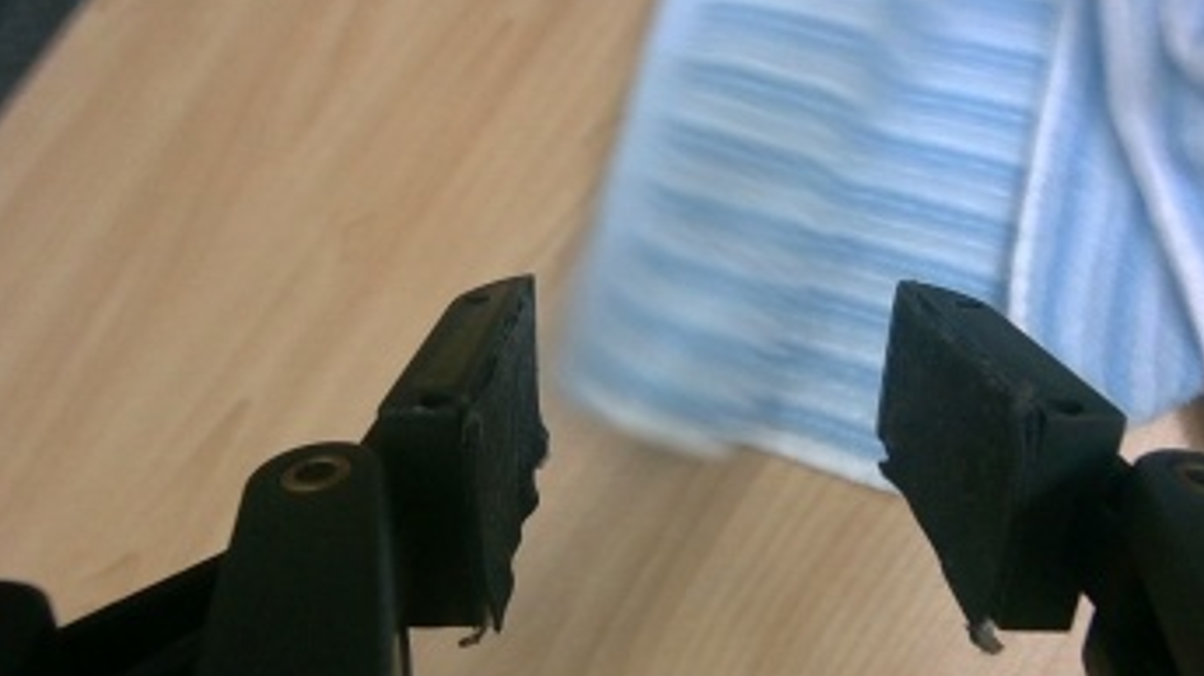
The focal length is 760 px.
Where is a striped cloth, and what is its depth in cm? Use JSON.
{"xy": [862, 148], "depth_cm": 24.7}
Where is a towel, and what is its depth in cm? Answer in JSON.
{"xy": [957, 103], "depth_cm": 24.2}
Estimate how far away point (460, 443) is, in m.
0.074
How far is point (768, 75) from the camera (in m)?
0.258
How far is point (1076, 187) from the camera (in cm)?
23.0
